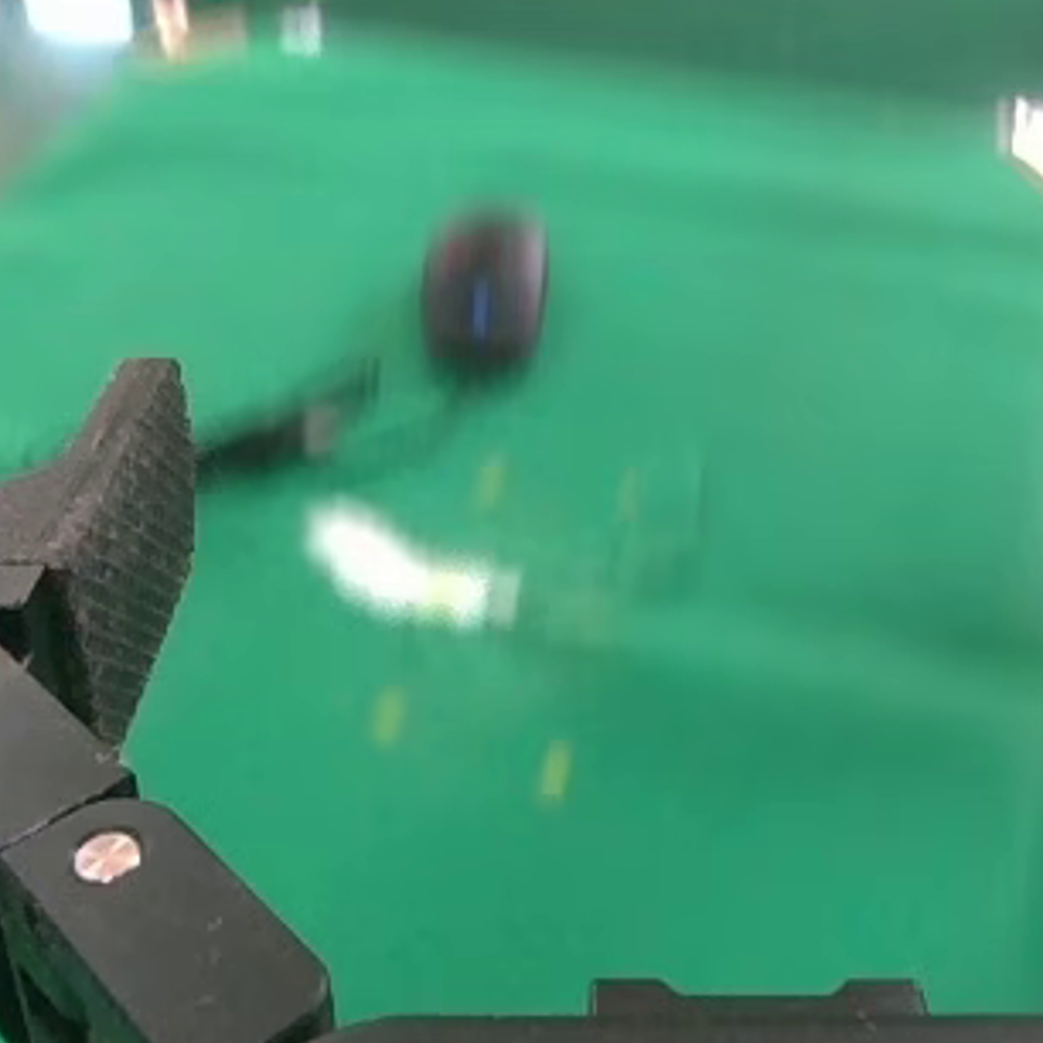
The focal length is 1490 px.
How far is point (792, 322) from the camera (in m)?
0.735
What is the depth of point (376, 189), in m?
0.830
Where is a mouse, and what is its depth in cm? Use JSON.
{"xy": [489, 250], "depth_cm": 73.3}
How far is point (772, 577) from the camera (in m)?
0.612
